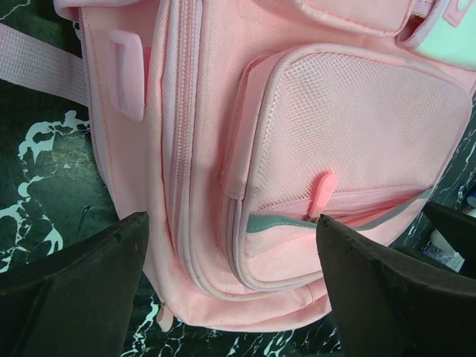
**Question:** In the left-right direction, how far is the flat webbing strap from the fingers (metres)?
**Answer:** About 0.120 m to the left.

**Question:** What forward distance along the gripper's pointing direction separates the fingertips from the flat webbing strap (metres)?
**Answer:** That'd be 0.074 m.

